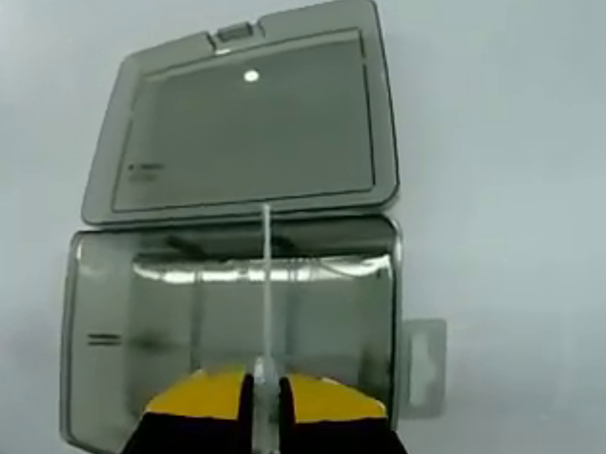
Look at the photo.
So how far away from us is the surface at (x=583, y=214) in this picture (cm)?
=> It's roughly 16.3 cm from the lens.
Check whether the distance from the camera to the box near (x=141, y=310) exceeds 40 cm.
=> No
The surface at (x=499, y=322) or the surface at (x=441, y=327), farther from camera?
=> My answer is the surface at (x=499, y=322).
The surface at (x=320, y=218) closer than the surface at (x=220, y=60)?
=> Yes
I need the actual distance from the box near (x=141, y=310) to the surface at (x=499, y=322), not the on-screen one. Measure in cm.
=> That's roughly 18.9 cm.
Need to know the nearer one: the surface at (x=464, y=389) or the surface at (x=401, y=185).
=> The surface at (x=464, y=389) is closer to the camera.
